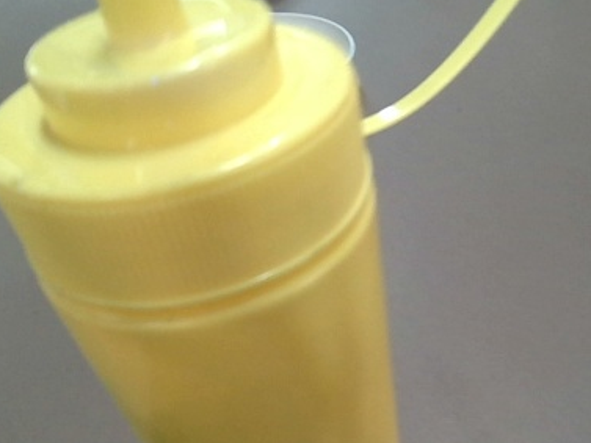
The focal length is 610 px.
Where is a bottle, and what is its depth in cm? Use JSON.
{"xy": [177, 163], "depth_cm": 8.0}
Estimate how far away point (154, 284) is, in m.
0.09
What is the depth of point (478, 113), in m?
0.40
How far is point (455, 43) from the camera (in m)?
0.49
